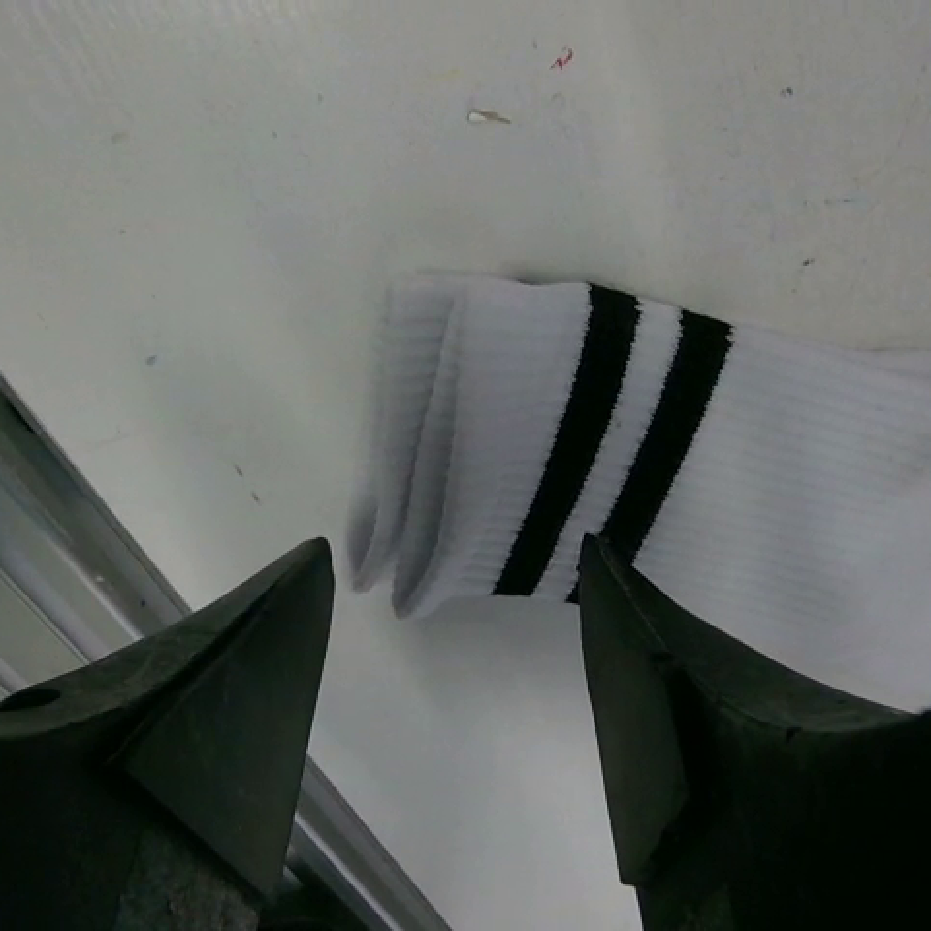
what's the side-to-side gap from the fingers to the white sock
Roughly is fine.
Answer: Right: 9 centimeters
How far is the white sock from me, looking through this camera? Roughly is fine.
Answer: Approx. 16 centimeters
